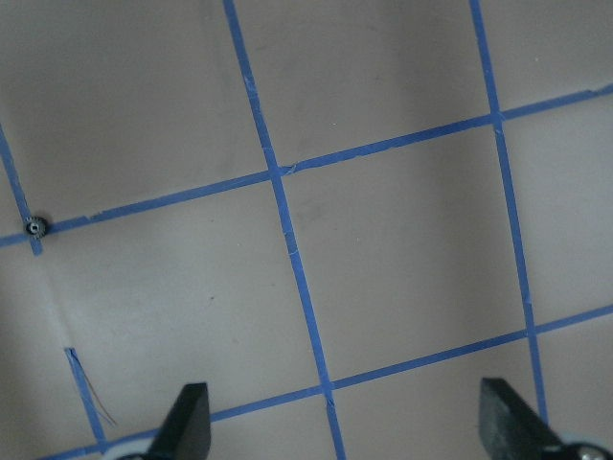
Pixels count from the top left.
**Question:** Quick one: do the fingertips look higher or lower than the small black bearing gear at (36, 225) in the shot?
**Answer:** lower

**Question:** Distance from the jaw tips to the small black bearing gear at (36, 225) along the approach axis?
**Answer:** 28 centimeters

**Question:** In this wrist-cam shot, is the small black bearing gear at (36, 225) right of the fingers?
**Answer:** no

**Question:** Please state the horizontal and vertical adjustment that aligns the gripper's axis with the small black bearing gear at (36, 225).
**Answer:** 28 centimeters left, 3 centimeters up

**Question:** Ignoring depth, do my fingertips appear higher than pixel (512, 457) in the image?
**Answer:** yes

